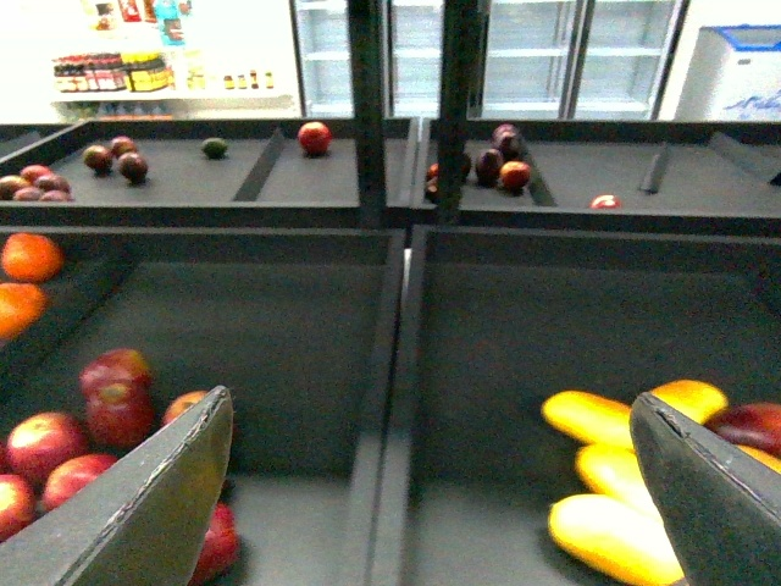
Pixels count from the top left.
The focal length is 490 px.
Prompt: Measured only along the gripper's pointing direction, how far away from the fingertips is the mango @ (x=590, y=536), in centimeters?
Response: 18.8 cm

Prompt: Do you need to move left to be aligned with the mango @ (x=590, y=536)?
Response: nope

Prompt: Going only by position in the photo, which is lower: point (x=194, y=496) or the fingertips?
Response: point (x=194, y=496)

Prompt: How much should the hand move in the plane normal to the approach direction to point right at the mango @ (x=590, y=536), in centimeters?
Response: 16.7 cm to the right / 32.4 cm down

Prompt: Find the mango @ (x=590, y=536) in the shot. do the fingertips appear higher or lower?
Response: higher

